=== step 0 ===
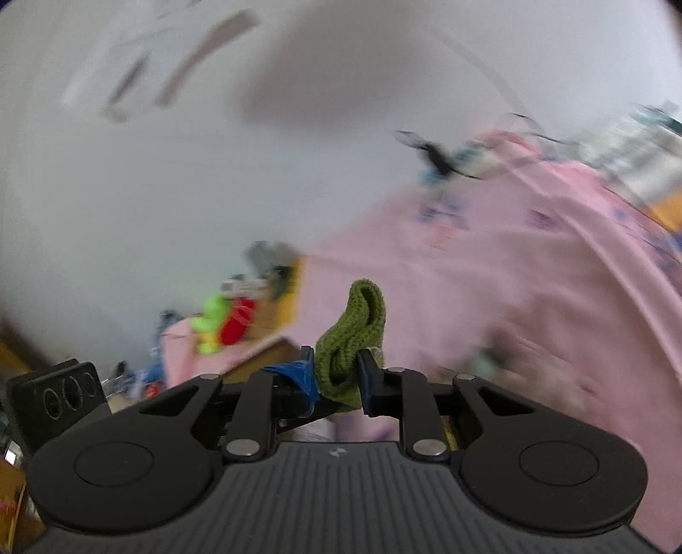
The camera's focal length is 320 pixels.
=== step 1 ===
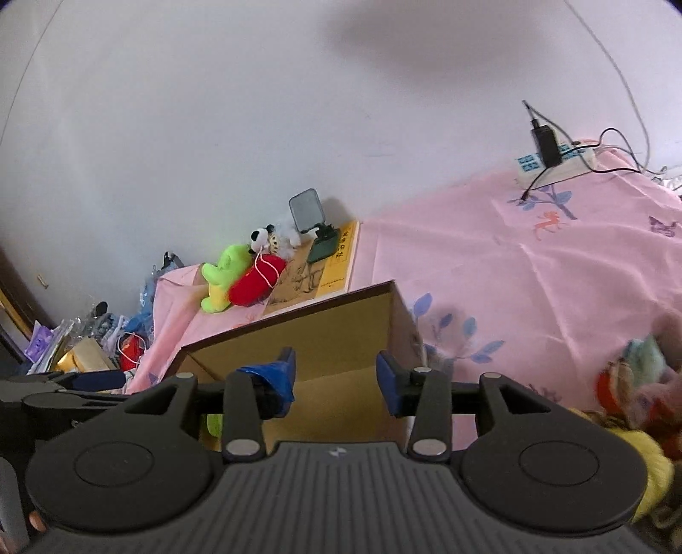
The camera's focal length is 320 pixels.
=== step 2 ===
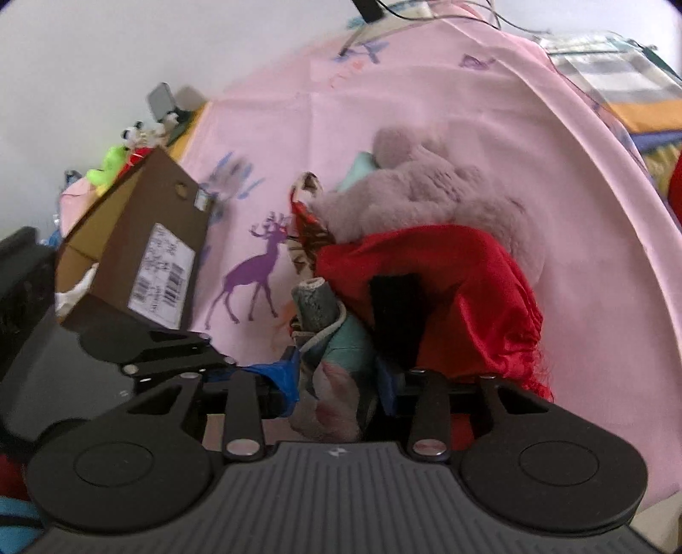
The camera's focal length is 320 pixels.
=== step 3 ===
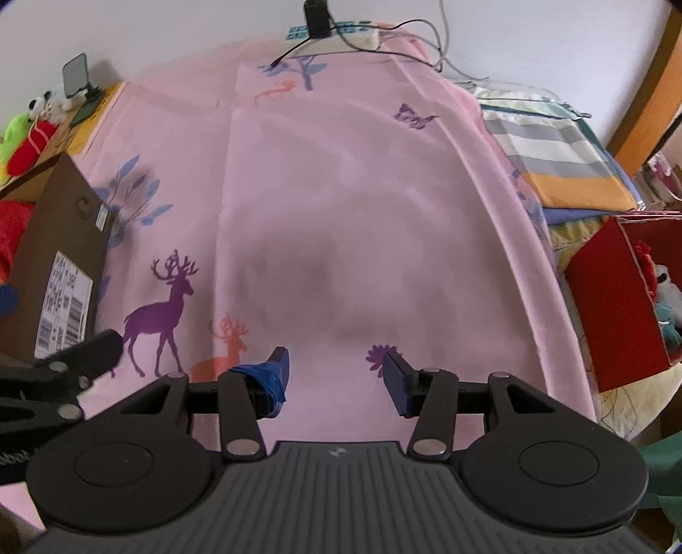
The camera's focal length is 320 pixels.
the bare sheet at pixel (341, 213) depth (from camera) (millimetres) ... 271
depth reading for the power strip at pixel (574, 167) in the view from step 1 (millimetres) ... 414
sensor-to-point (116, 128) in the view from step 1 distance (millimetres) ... 631
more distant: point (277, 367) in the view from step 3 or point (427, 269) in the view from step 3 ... point (427, 269) in the view from step 3
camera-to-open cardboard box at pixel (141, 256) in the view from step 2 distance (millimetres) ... 252
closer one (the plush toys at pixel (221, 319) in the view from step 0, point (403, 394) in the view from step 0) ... point (403, 394) in the view from step 0
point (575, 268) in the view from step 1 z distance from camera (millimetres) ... 300
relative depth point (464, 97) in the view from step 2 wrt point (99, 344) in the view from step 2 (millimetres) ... 125
